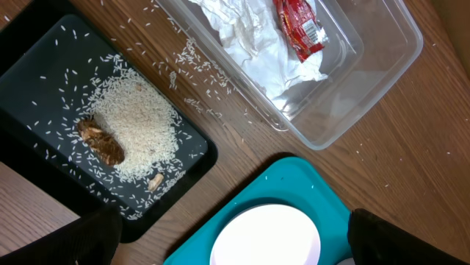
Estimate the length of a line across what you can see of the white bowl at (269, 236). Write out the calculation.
Physical size ≈ 16.8 cm
Edge pixels: (219, 234), (318, 234)
Size in the image = 318 - 219 = 99 px
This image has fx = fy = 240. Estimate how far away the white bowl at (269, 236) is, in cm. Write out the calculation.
Distance from the camera = focal length · physical size / size in the image = 240 · 16.8 / 99 = 40.7 cm
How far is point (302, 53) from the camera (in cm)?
31.4
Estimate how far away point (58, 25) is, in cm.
28.3
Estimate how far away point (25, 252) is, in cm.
5.8
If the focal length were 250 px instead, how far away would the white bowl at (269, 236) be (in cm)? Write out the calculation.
Distance from the camera = focal length · physical size / size in the image = 250 · 16.8 / 99 = 42.4 cm
